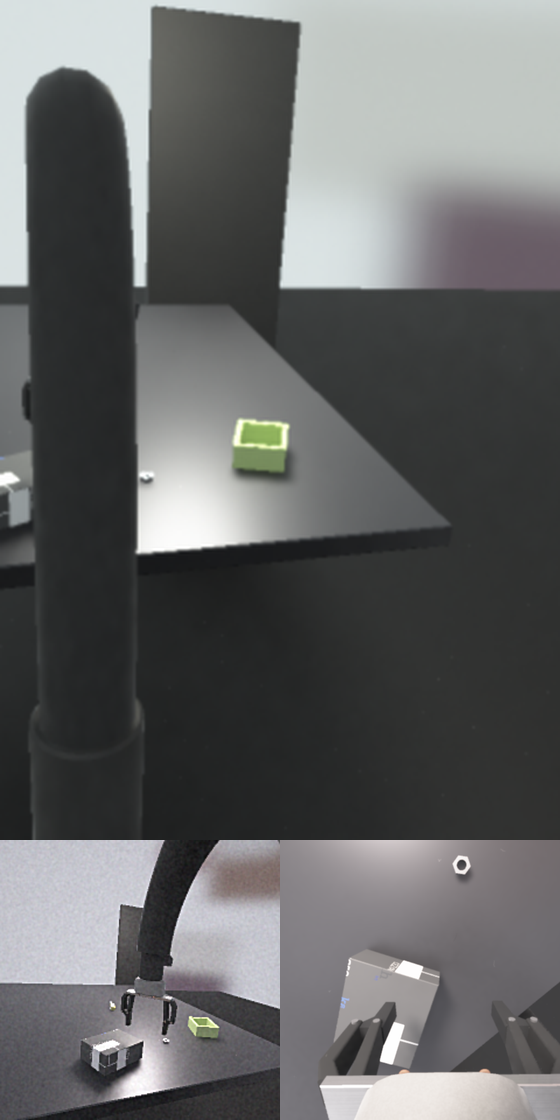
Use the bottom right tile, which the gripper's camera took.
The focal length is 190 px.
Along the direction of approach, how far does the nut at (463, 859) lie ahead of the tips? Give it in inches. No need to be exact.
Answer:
3 in more.
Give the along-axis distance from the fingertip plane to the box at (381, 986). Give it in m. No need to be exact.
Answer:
0.03 m from the fingertips.
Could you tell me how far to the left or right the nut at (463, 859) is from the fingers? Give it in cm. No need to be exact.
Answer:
My estimate is 2 cm right.
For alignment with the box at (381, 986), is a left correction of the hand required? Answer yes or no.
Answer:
Yes.
